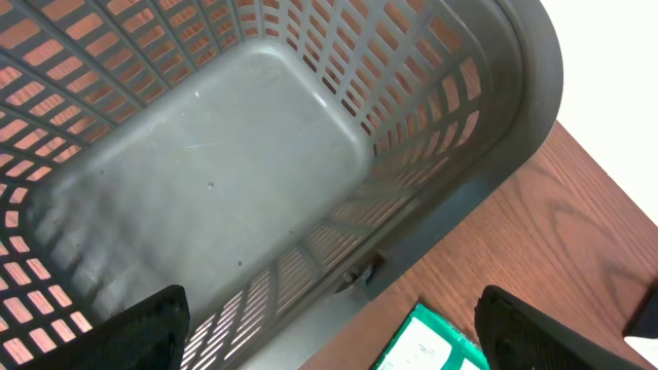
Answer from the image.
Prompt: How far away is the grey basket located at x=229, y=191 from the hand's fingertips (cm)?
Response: 33.4 centimetres

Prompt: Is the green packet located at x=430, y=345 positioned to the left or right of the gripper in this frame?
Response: right

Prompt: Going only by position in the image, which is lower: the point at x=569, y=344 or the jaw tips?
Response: the point at x=569, y=344

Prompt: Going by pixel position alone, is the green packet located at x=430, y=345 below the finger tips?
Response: yes

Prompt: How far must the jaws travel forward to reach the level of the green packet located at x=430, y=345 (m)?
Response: 0.209 metres

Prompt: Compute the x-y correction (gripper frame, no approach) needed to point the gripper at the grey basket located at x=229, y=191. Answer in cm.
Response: 12.3 centimetres left and 11.3 centimetres down

